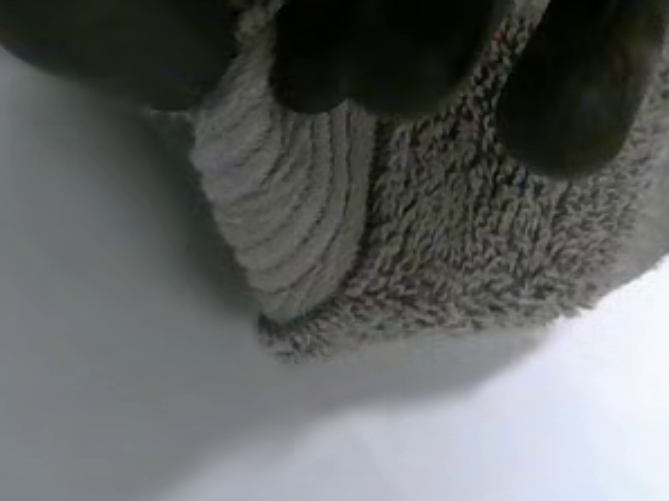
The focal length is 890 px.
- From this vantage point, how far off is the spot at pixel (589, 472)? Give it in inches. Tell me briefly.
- That's 7.9 inches.
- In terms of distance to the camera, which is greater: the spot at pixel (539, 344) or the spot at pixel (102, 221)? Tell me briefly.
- That's the spot at pixel (539, 344).
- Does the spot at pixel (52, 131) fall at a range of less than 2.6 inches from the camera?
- no
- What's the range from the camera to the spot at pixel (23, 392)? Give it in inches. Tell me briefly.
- That's 5.3 inches.
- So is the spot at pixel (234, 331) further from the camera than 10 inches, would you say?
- no
